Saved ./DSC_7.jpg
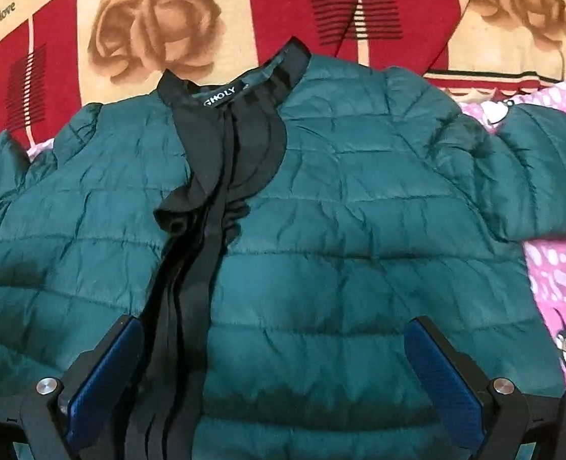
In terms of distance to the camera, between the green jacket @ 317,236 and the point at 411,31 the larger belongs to the point at 411,31.
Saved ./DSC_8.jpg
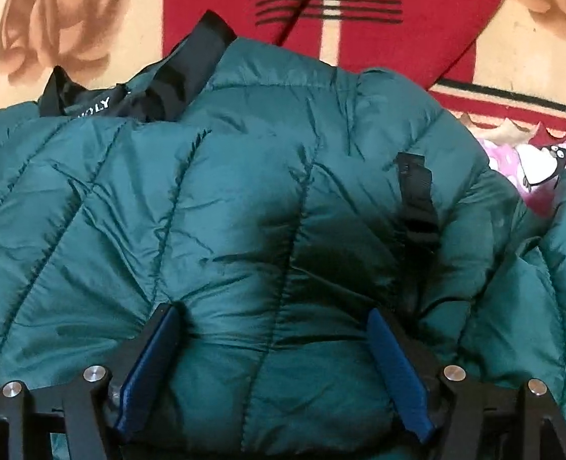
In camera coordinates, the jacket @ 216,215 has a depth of 11.2 cm.
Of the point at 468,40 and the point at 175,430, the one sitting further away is the point at 468,40.
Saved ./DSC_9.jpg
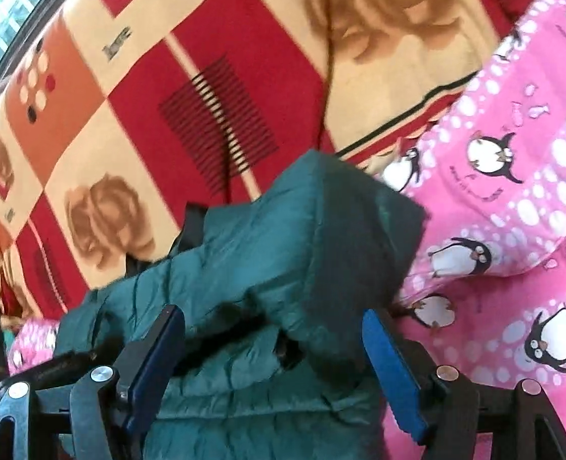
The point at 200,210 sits 36.8 cm from the camera.
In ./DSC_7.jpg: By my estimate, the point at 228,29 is 30.9 cm from the camera.
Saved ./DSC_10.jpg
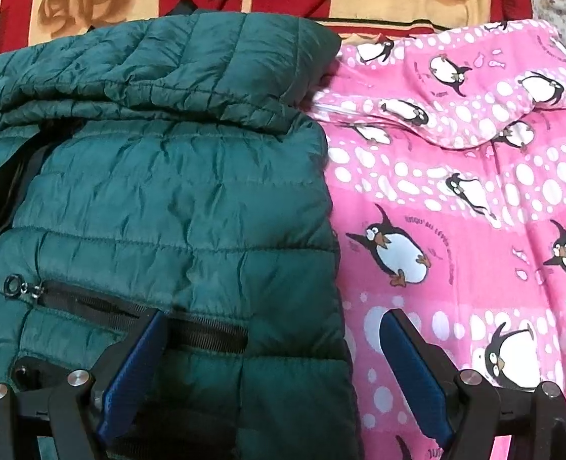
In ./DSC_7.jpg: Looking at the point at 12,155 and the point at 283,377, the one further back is the point at 12,155.
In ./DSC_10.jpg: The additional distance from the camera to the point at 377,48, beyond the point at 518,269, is 13.6 cm.
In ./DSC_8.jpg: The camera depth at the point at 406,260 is 11.3 cm.
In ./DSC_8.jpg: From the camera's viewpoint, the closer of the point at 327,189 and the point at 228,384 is the point at 228,384.
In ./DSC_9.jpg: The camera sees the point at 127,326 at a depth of 28.3 cm.
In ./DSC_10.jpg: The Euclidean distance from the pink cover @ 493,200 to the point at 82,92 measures 35.7 cm.
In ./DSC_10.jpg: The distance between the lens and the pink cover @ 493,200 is 23.6 cm.
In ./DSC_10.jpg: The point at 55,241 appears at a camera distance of 13.6 cm.
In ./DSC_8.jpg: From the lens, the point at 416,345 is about 8.3 cm away.
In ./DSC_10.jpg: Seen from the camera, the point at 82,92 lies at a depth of 18.6 cm.
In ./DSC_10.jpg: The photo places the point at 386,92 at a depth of 30.6 cm.
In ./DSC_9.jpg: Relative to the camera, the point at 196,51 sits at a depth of 33.0 cm.
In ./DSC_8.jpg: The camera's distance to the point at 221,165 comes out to 12.2 cm.
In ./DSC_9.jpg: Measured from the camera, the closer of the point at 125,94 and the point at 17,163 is the point at 125,94.
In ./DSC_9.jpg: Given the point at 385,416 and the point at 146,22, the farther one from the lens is the point at 146,22.
